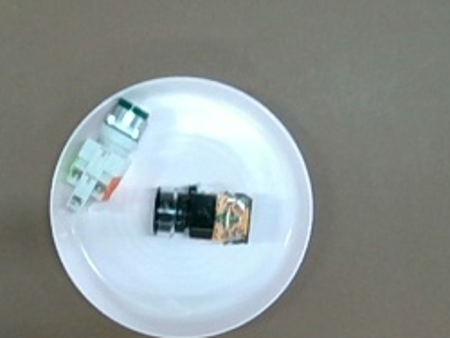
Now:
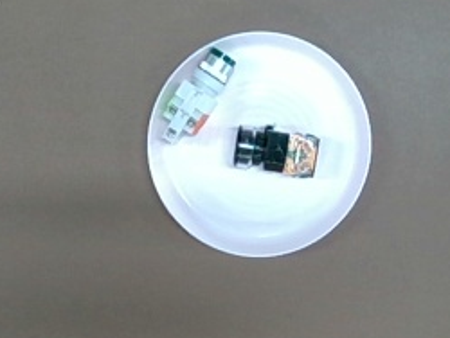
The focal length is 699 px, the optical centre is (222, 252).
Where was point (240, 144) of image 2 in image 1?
[159, 210]
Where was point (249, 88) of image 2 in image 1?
[167, 143]
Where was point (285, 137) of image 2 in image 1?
[211, 199]
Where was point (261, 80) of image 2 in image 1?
[180, 132]
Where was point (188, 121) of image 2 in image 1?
[95, 186]
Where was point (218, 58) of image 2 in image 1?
[127, 110]
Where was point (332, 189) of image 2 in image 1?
[270, 255]
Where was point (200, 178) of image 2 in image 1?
[116, 251]
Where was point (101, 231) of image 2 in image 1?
[3, 317]
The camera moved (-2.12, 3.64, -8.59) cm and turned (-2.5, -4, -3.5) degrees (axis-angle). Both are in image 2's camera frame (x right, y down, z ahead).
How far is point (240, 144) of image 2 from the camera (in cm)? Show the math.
Match in image 1: (159, 210)
Lens distortion: small
Corrected for the turn = (159, 210) rotated by (2.5, 4, 3.5) degrees = (211, 177)
Disparity in y = 177 − 144 = 33 px
Pixels from centre = 177 − 252 = -75 px
Depth = (focal length × move down − pixels from centre × move ahead) ÷ disparity = (699 × 3.64 − (-75) × (-8.59)) ÷ 33 = (2544.36 − 644.25) ÷ 33 = 1900.11 ÷ 33 = 57.6 cm
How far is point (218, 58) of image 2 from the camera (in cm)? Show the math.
Match in image 1: (127, 110)
Lens distortion: small
Corrected for the turn = (127, 110) rotated by (2.5, 4, 3.5) degrees = (185, 75)
Disparity in x = 185 − 218 = -33 px
Pixels from centre = 185 − 222 = -37 px
Depth = (focal length × move right − pixels from centre × move ahead) ÷ disparity = (699 × (-2.12) − (-37) × (-8.59)) ÷ (-33) = (-1481.88 − 317.83) ÷ (-33) = -1799.71 ÷ (-33) = 54.5 cm
